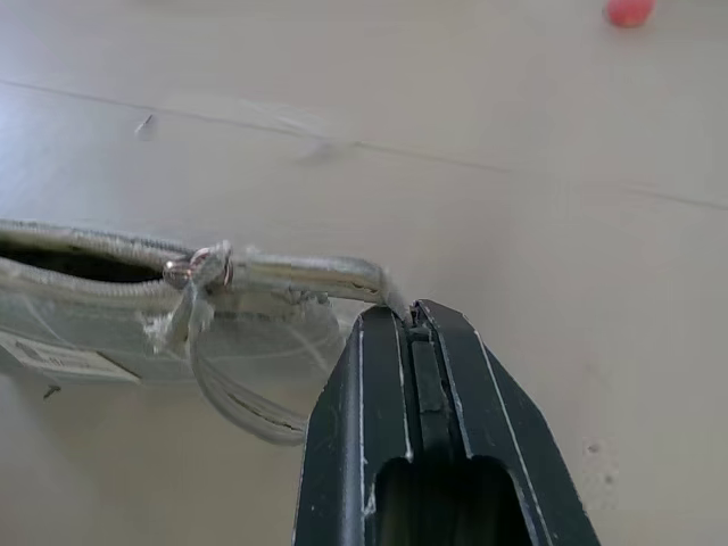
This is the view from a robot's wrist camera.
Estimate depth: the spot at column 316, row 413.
About 6.4 cm.
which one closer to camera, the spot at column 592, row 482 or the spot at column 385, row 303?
The spot at column 385, row 303.
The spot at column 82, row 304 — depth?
About 10.8 cm.
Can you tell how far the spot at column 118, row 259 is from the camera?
About 11.0 cm.
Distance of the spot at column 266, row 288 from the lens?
About 9.0 cm.
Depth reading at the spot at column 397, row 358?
About 7.1 cm.
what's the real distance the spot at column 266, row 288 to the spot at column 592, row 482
About 17.0 cm.
